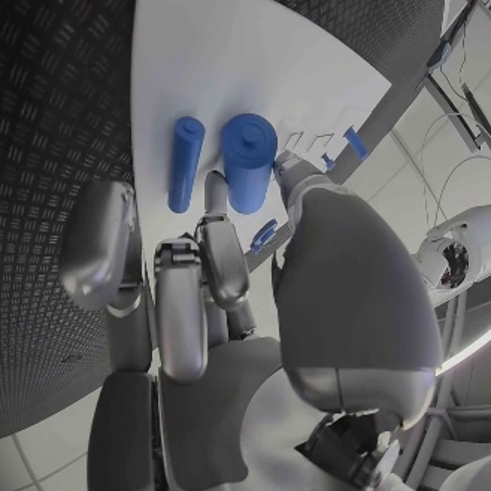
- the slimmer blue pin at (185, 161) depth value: 89 millimeters
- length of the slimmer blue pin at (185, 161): 47 millimeters
